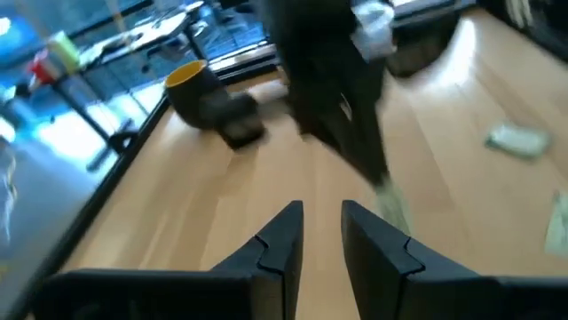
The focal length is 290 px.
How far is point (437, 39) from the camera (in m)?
0.21
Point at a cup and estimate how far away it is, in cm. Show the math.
Position in the image: (196, 90)
Edge pixels: (175, 111), (218, 81)
Size in the image = √((218 − 175)² + (111 − 81)²) = 52 px
Physical size ≈ 9.5 cm
Distance = focal length × physical size / size in the image = 290 × 9.5 / 52 = 53.0 cm
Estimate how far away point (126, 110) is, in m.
3.41
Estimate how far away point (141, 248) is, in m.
0.39
